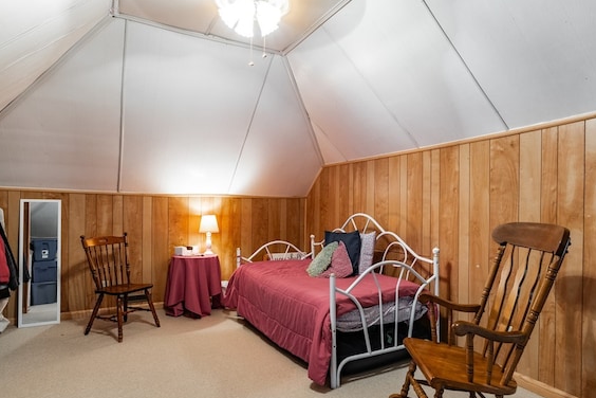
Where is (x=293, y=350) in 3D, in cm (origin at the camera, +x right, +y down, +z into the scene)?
(-3, 111, 270)

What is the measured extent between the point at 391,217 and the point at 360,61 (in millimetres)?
1499

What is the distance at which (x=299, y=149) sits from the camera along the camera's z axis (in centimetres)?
439

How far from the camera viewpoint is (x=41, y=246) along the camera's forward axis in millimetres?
3790

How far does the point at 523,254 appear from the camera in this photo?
2.35 meters

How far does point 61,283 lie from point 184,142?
1.91 meters

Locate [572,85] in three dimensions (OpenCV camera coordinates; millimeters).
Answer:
(1555, -643, 2052)

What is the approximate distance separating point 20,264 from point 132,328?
1.28 m

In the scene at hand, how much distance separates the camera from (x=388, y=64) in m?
2.71

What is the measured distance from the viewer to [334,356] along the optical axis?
2374 mm

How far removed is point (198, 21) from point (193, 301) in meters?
2.64

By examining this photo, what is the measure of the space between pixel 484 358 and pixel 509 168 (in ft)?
4.27

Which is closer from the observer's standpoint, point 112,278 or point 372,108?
point 372,108

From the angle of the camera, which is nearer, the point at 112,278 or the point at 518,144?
the point at 518,144

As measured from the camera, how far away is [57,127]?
11.0 feet

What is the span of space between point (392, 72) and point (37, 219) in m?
3.63

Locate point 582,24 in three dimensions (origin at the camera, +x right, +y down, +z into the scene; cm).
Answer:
(141, -86, 180)

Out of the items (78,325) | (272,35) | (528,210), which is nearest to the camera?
(528,210)

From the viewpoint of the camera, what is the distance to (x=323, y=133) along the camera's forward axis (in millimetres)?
4089

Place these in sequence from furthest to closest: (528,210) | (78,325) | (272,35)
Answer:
(78,325), (272,35), (528,210)

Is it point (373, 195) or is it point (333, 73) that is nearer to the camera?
point (333, 73)

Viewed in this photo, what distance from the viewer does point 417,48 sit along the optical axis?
2.45 metres

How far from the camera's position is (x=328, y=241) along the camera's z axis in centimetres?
370
